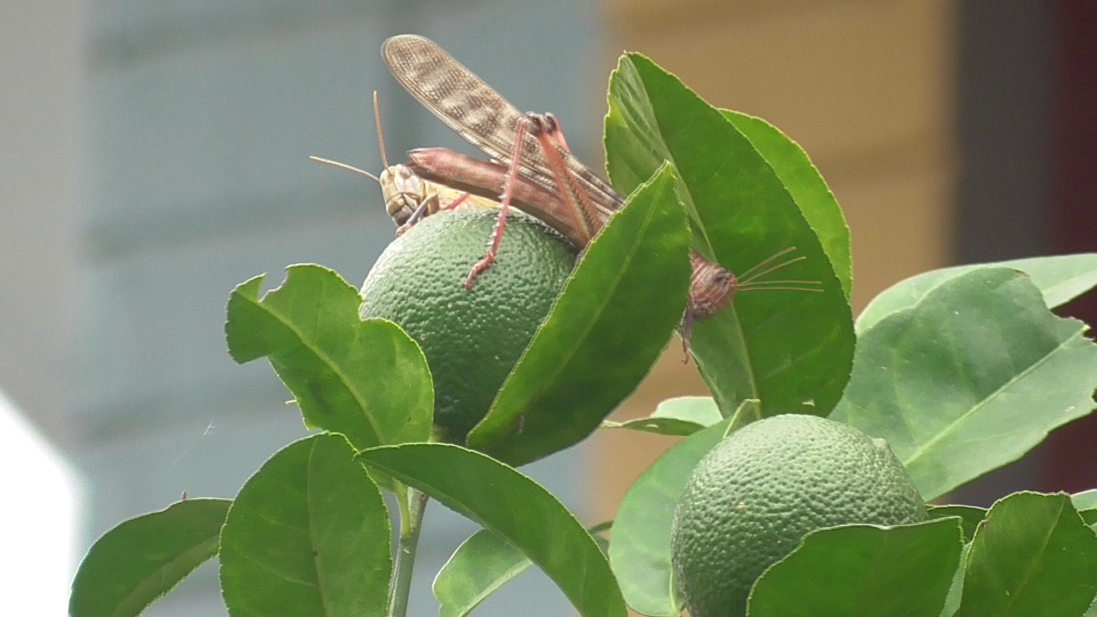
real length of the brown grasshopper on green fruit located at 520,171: 3 in.
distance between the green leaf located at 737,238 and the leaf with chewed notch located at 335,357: 3 in.
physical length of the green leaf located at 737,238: 3 in.
